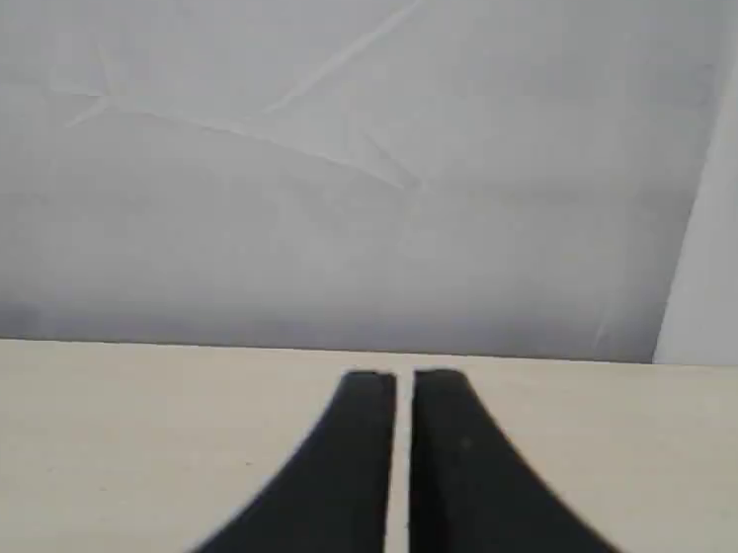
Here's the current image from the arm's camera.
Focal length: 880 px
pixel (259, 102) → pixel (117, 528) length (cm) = 34.0
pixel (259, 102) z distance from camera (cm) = 68.2
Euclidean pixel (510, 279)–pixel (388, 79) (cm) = 19.7
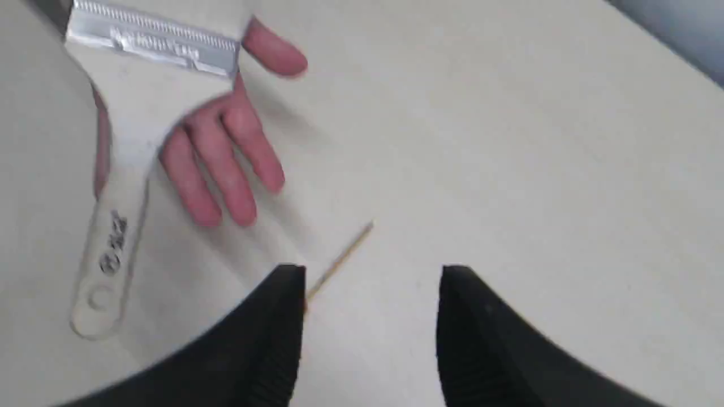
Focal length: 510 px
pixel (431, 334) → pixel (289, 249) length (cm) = 12.8
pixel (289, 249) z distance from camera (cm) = 40.1
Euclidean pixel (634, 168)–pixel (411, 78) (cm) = 20.8
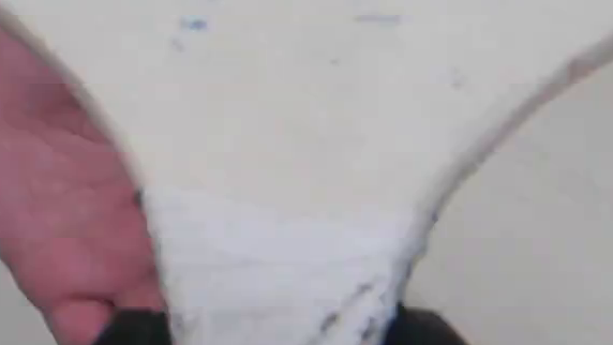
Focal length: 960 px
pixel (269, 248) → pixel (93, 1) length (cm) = 3.6
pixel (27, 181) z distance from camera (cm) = 26.0
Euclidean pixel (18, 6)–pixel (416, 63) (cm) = 4.6
